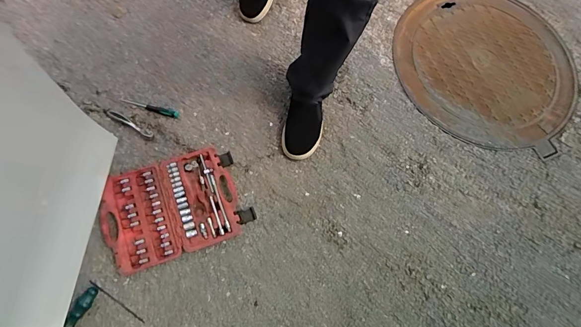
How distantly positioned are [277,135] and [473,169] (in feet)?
1.928

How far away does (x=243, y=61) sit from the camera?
1.103m

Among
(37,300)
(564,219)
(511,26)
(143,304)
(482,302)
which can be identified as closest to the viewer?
(37,300)

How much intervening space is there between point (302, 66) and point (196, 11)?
50.4cm

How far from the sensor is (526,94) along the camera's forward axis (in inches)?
44.47

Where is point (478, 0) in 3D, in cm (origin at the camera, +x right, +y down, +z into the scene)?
(67.3, -58.4, 127.4)

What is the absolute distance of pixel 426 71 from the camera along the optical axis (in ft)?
3.824

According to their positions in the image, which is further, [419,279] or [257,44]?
[257,44]

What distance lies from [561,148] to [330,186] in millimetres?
708

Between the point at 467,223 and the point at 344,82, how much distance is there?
547 millimetres

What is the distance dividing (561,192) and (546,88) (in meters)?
0.337

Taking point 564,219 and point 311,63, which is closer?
point 311,63

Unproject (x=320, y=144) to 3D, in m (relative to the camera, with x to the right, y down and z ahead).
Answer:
(0.087, -0.055, 1.029)

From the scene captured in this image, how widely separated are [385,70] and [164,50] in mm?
693

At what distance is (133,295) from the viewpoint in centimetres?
82.6

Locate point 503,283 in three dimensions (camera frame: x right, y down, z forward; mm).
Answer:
(566, 317, 943)

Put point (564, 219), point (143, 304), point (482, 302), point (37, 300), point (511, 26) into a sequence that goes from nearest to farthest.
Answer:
point (37, 300), point (143, 304), point (482, 302), point (564, 219), point (511, 26)

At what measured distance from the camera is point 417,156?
3.462ft

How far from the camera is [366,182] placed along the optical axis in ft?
3.310

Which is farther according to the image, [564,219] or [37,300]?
[564,219]

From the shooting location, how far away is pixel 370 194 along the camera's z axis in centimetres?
99.4

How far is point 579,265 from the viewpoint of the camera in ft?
2.951

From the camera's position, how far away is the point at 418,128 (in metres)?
1.085
